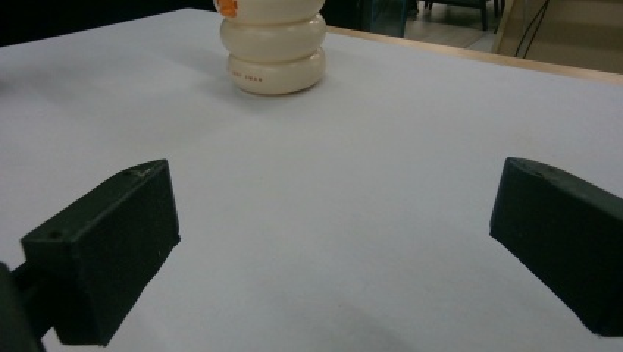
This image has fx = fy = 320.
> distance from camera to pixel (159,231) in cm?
8
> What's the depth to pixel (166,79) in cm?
36
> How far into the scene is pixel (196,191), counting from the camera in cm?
21
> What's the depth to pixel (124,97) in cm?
33
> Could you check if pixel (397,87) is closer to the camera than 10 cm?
No
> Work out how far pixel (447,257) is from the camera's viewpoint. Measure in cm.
16
